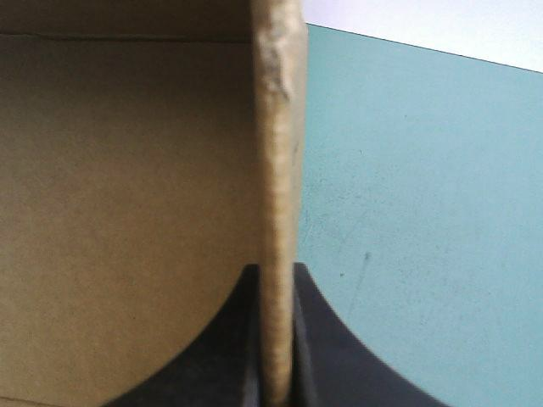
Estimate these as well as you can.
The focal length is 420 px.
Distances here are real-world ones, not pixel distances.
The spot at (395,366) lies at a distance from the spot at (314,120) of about 0.32 m.
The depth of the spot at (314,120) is 0.58 m.
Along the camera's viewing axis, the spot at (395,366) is 0.43 m out.
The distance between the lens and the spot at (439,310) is 0.45 m.
